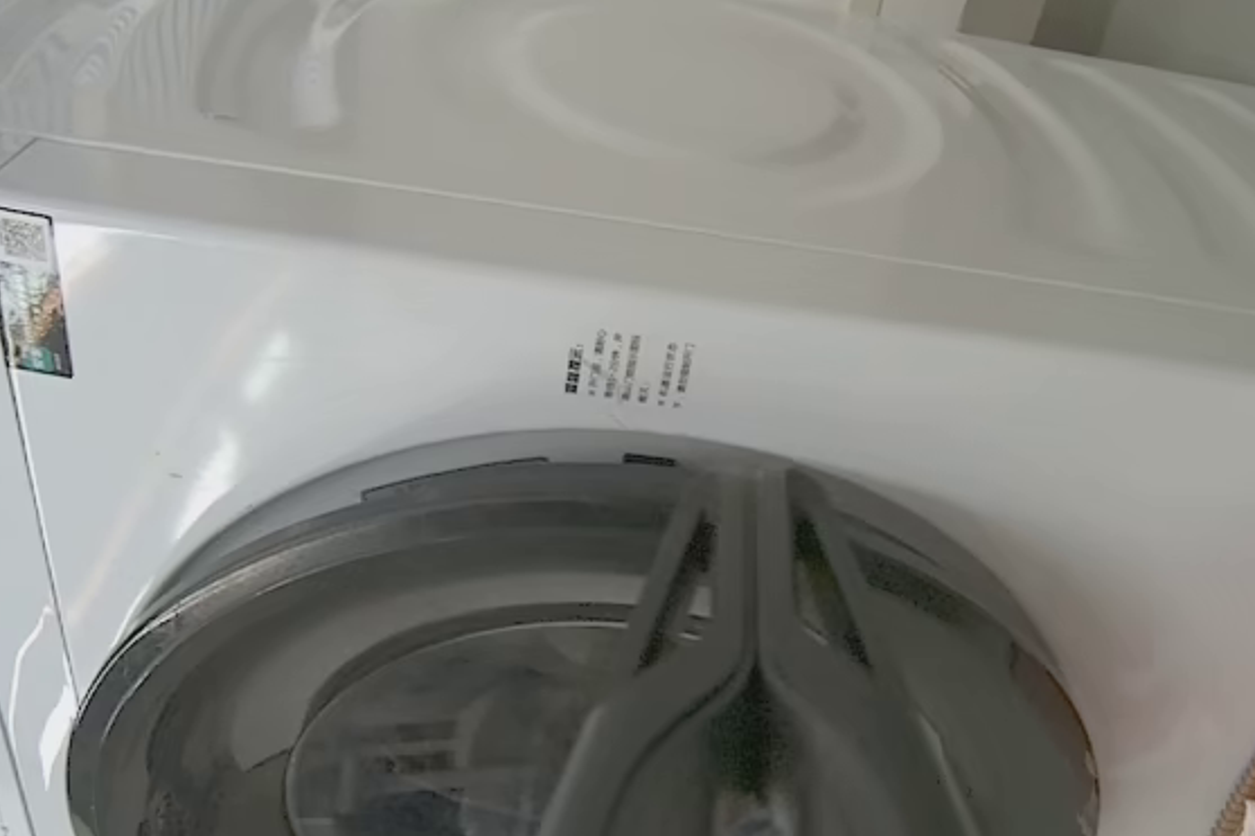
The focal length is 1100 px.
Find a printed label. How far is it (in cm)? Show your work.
Pixel: (25, 251)
Edge pixels: (16, 212), (39, 373)
Apparent size = sqrt((39 - 16)^2 + (373 - 212)^2) = 163 px
Real size ≈ 6.1 cm
Depth = focal length * real size / apparent size = 1100 * 6.1 / 163 = 41.2 cm
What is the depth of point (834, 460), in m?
0.444
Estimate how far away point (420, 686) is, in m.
0.517
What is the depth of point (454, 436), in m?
0.433
